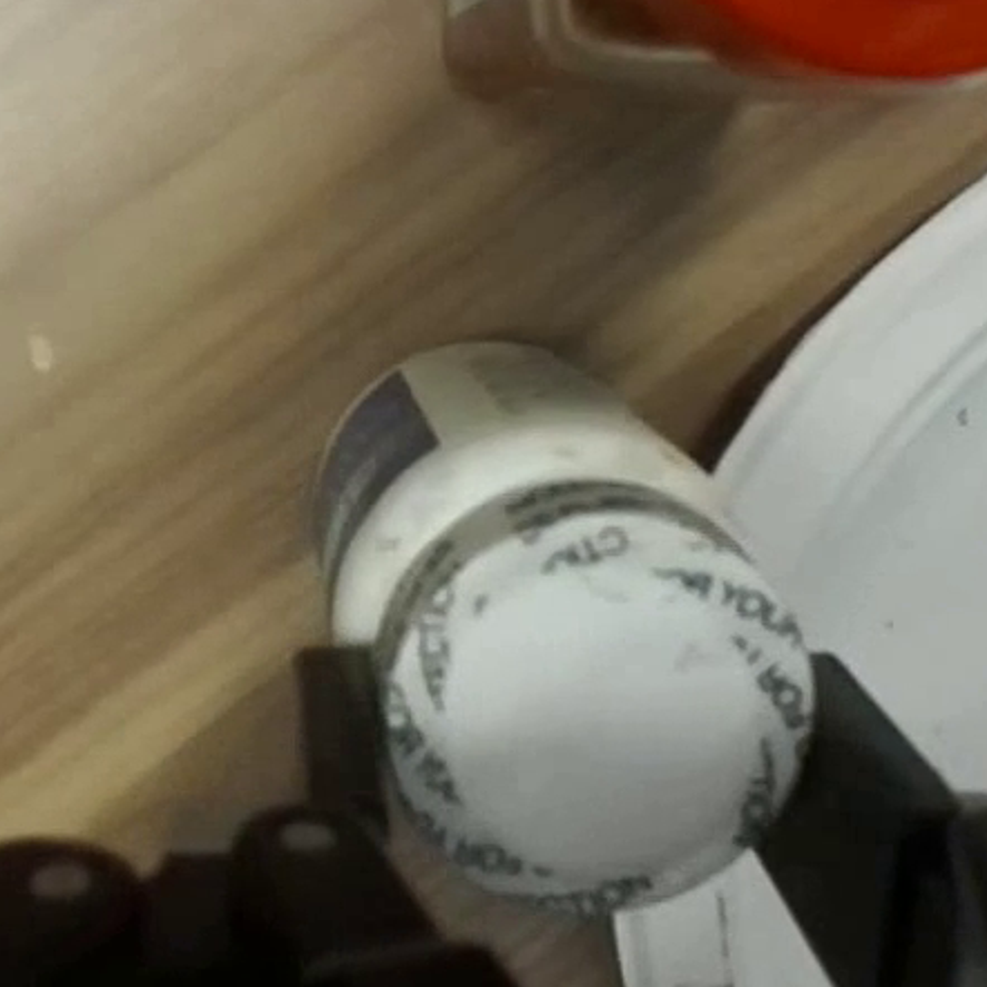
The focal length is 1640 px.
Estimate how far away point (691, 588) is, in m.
0.144
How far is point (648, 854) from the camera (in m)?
0.149
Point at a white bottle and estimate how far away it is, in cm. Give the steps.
Pixel: (550, 592)
Edges: (387, 722), (721, 522)
Size in the image = √((721 − 387)² + (722 − 522)²) = 389 px
Actual size ≈ 3.5 cm
Distance = focal length × actual size / size in the image = 1640 × 3.5 / 389 = 14.8 cm
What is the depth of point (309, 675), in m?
0.156
